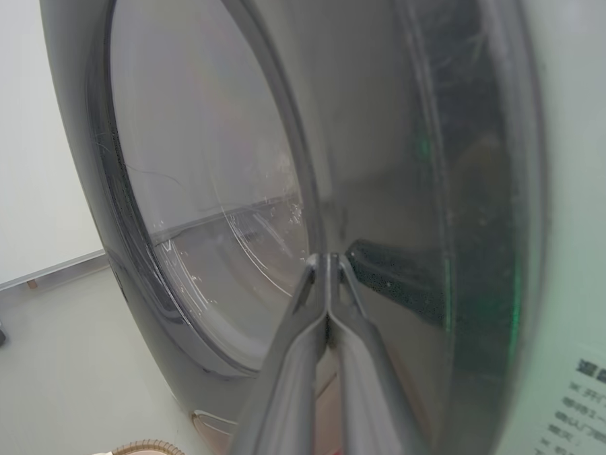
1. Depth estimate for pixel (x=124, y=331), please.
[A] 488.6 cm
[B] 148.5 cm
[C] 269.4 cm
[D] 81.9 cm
[D] 81.9 cm
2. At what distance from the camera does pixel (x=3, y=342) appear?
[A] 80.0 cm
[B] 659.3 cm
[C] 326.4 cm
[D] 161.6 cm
[A] 80.0 cm
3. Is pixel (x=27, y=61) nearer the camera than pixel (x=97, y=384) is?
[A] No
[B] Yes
[A] No
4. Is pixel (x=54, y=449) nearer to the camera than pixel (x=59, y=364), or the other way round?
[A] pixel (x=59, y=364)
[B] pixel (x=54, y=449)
[B] pixel (x=54, y=449)
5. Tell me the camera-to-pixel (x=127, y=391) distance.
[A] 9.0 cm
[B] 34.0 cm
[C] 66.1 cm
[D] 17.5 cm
[C] 66.1 cm
